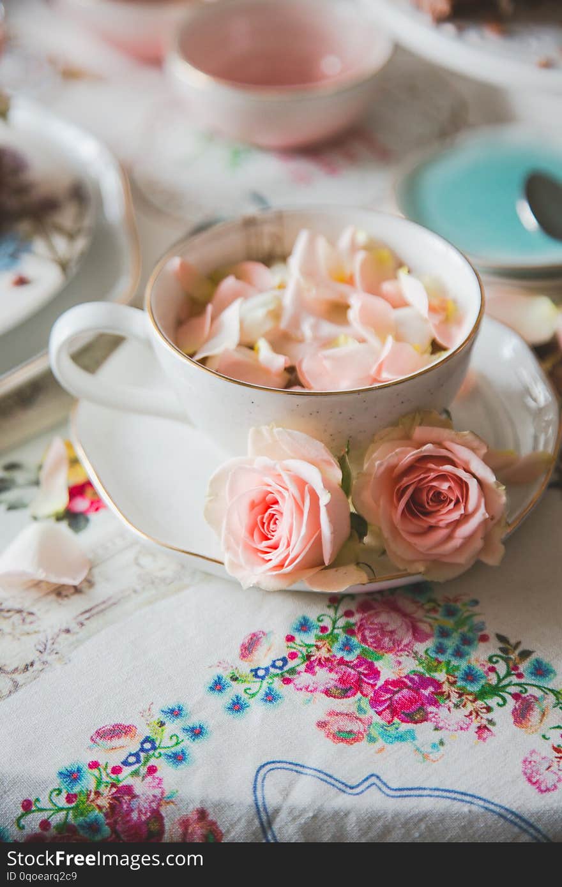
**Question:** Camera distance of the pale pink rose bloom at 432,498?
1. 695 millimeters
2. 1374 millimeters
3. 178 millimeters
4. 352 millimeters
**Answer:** 4.

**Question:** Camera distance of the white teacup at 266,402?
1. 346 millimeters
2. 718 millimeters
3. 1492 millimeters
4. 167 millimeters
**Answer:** 1.

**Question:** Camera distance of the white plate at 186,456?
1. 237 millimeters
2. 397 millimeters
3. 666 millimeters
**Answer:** 2.

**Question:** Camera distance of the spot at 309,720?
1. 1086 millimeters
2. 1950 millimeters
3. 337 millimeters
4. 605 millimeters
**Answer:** 3.

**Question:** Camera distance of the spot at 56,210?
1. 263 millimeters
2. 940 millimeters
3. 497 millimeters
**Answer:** 3.

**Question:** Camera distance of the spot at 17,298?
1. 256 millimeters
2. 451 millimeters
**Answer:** 2.

